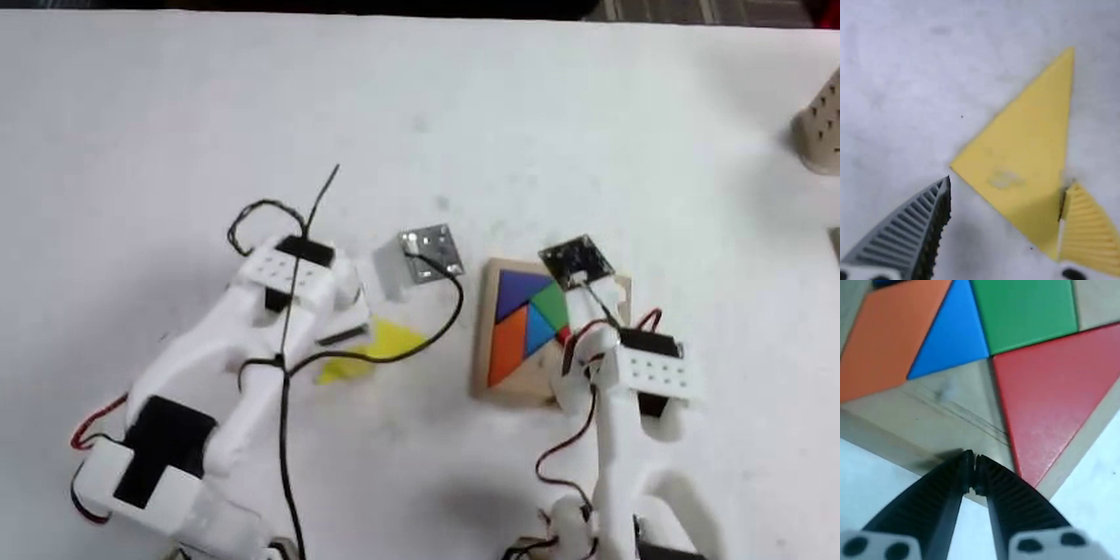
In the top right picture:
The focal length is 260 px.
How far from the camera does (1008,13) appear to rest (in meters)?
0.105

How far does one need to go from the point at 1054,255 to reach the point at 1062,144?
0.184ft

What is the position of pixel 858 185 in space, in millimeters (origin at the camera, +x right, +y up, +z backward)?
(-65, -24, -138)

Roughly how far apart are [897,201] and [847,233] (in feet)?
0.131

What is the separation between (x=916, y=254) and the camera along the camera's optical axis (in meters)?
0.081

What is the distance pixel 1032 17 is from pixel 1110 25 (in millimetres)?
30

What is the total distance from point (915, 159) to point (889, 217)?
0.127ft

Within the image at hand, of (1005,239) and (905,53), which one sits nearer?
(905,53)

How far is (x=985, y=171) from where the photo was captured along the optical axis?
0.124m

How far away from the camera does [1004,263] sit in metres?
0.143

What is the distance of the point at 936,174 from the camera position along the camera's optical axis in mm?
131

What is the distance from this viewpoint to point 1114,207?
0.126 metres

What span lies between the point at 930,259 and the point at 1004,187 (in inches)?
1.91

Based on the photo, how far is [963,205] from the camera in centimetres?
13.5

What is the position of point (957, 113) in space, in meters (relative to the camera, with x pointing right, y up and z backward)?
(-0.010, 0.012, -0.120)

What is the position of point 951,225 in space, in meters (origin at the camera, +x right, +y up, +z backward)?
(-0.015, -0.045, -0.139)

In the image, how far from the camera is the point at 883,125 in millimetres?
126

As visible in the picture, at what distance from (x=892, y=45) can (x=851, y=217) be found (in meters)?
0.097

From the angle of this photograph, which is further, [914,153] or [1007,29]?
[914,153]

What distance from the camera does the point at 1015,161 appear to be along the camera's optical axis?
0.396 ft
